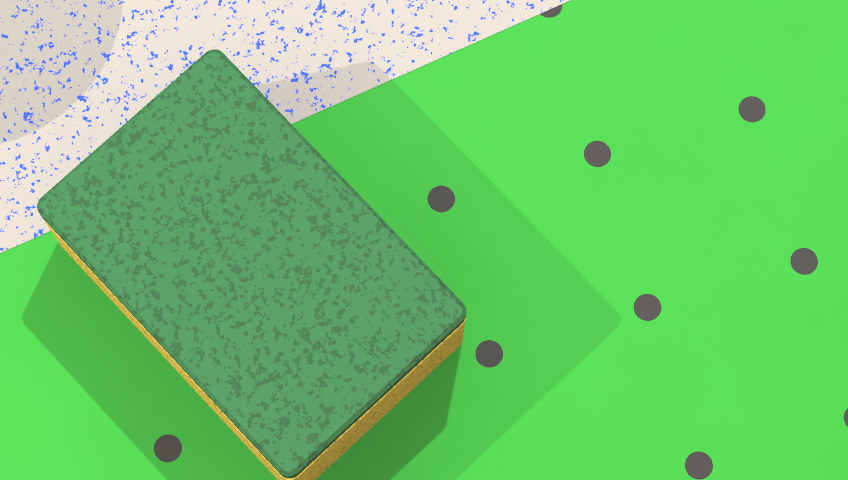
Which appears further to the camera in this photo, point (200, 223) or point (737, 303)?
point (737, 303)

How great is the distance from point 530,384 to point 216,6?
12.8cm

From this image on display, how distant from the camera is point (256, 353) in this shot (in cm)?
54.5

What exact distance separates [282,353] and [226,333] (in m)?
0.01

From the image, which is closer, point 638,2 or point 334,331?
point 334,331

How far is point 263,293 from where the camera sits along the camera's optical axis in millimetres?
548

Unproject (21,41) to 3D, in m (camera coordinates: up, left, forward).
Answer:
(0.052, 0.105, 0.601)

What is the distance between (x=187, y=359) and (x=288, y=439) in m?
0.03

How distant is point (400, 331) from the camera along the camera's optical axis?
0.55 m

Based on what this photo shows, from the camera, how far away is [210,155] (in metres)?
0.56

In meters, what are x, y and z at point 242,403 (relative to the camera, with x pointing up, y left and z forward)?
(-0.038, 0.043, 0.542)

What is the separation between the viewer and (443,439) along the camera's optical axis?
579mm

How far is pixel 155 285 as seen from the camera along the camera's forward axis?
1.798 feet

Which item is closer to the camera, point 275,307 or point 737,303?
point 275,307

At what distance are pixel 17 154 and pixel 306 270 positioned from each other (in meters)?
0.09

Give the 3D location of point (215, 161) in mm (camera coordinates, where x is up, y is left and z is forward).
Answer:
(19, 50, 555)

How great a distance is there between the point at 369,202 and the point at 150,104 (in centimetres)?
6.7

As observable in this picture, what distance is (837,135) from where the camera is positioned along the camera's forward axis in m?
0.60

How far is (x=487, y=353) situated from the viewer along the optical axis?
0.58 metres

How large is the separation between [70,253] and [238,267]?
0.168ft

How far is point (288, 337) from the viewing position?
54.6 centimetres
